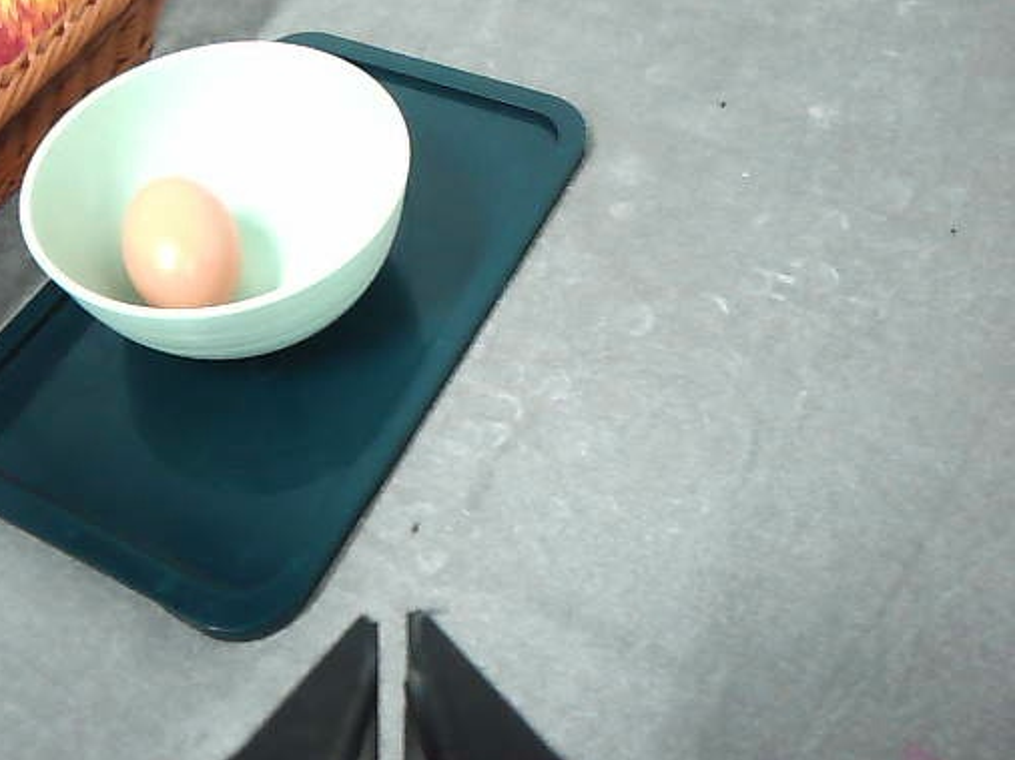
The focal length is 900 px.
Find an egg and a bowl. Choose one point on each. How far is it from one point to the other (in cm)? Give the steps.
Egg: at (179, 241), depth: about 31.4 cm
Bowl: at (313, 151), depth: about 34.1 cm
Gap in the image plane: about 5.9 cm
Depth gap = 34.1 - 31.4 = 2.7 cm
Distance = sqrt(gap in the image plane^2 + depth gap^2) = sqrt(5.9^2 + 2.7^2) = 6.5 cm
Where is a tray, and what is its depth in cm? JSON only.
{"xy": [333, 450], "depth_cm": 31.5}
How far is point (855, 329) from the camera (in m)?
0.329
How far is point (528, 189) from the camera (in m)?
0.374
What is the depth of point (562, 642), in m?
0.277
